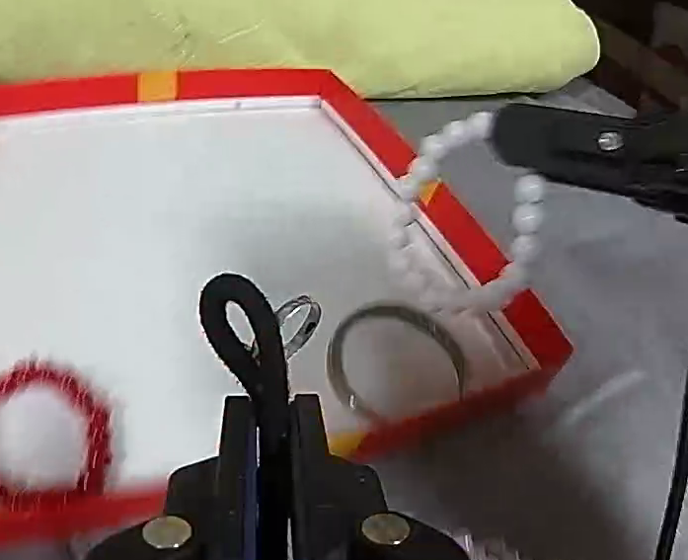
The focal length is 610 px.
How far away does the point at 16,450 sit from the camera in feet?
0.630

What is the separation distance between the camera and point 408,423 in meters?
0.219

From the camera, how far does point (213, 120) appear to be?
37.5cm

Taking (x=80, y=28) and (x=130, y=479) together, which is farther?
(x=80, y=28)

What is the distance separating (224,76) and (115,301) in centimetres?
19.2

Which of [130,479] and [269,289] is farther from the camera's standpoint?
[269,289]

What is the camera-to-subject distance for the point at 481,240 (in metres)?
0.309

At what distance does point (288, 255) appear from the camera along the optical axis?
301 millimetres

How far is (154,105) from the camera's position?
0.365 meters

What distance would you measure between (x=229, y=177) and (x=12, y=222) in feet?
0.406

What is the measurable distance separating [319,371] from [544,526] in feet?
0.383

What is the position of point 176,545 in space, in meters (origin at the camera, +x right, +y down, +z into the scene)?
(-0.022, 0.036, 0.074)

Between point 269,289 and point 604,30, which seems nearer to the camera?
point 269,289

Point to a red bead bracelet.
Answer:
(33, 435)

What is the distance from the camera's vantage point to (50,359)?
0.223m

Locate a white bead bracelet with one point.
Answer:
(470,222)

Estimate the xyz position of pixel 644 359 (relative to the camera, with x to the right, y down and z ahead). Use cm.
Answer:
(17.5, 4.6, 31.9)

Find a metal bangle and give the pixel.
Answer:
(396, 360)

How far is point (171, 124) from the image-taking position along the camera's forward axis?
35.9 centimetres

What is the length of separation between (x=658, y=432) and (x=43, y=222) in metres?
0.333
